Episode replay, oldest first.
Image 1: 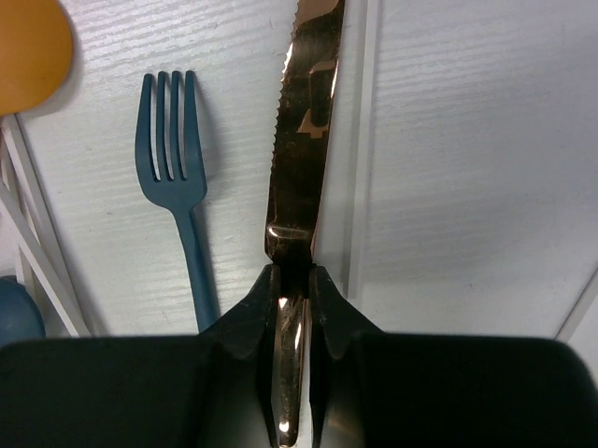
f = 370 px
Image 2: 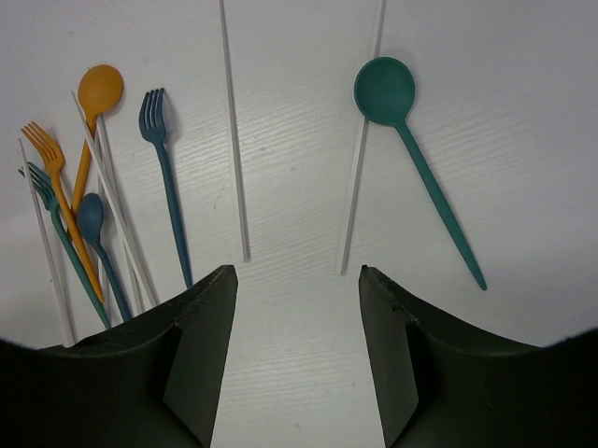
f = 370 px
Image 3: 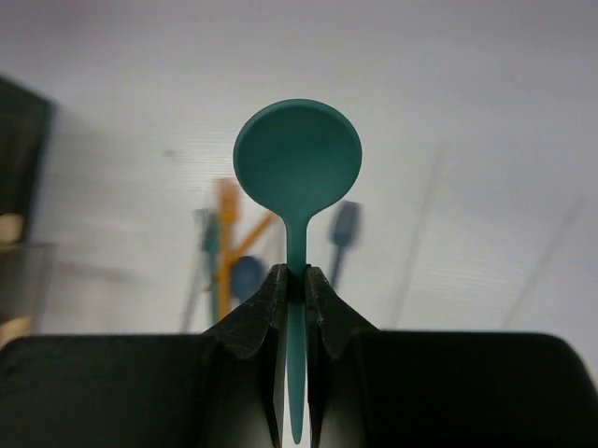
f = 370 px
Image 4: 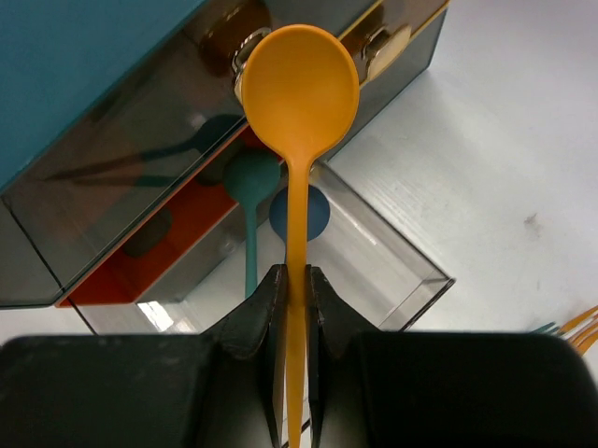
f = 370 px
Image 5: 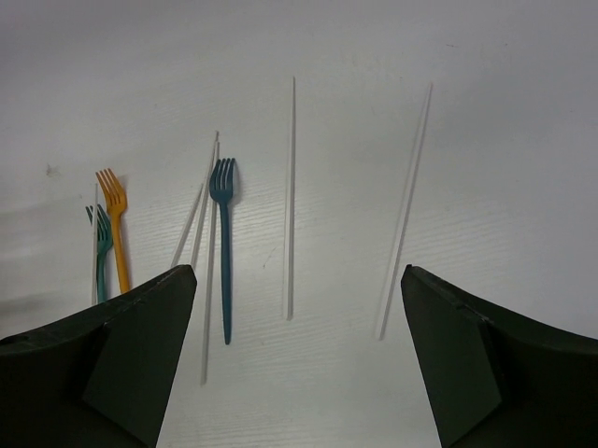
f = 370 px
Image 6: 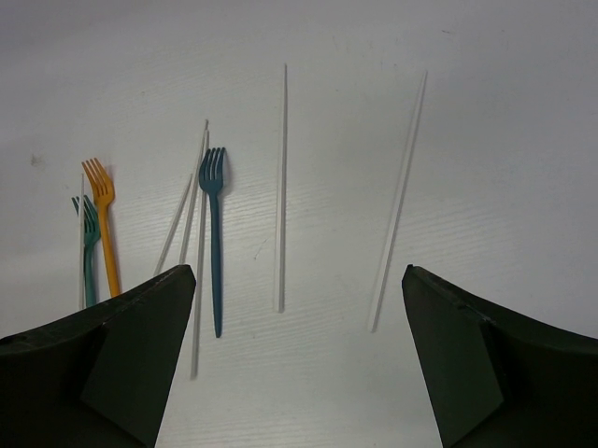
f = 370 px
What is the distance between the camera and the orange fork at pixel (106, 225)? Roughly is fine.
363 millimeters
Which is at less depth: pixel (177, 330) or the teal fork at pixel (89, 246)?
pixel (177, 330)
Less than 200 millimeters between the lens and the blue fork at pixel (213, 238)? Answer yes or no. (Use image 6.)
no
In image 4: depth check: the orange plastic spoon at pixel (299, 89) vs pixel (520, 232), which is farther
pixel (520, 232)
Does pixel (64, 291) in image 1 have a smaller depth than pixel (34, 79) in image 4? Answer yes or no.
no
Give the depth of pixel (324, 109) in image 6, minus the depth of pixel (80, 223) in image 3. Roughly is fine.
-95 millimeters
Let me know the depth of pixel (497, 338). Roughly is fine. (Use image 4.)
34 millimeters
